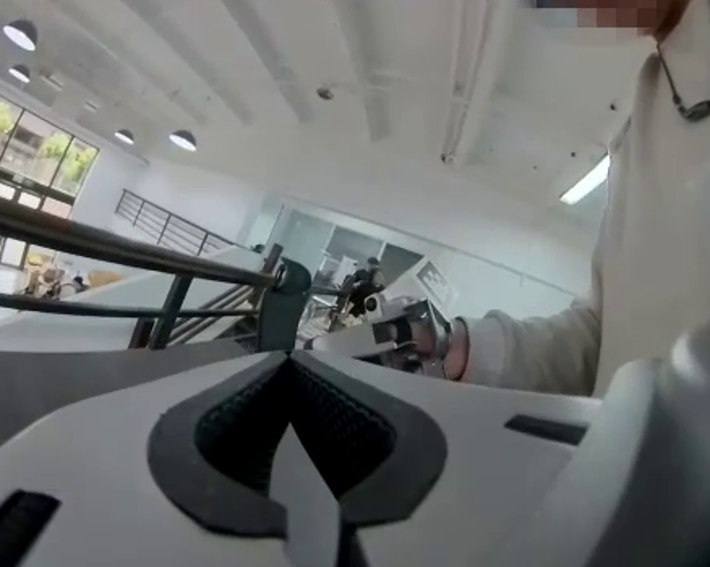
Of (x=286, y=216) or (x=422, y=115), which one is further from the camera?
(x=286, y=216)

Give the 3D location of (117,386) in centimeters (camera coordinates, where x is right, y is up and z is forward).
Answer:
(-47.2, -25.5, 36.0)

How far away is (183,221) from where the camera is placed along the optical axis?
4.18 m

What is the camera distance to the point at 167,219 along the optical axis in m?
4.21

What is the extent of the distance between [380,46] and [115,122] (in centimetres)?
648.2

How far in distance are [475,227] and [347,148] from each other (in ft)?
7.53

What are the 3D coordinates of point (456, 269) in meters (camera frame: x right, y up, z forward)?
(1.345, 0.150, 3.300)

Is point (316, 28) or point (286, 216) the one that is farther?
point (286, 216)

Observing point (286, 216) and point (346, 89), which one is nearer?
point (346, 89)

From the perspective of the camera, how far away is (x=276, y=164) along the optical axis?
3.87 meters

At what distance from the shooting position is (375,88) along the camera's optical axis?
2.46m

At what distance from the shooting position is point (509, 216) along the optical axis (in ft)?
10.27

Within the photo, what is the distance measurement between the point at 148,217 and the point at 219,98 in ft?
11.11

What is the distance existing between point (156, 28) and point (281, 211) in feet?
13.72

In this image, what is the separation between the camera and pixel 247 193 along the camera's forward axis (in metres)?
4.01

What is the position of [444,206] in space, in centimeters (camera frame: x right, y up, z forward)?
(127.7, 101.0, 330.7)

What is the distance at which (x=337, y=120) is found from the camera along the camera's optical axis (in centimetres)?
341.7

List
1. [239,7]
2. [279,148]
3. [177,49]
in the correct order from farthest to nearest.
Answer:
[279,148] → [177,49] → [239,7]

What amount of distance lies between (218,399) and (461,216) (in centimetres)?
364.0

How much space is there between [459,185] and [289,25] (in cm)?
306.1

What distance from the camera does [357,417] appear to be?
0.257 ft

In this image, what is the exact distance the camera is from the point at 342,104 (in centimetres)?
299.3

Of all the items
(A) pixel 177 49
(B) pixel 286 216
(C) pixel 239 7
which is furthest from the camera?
(B) pixel 286 216
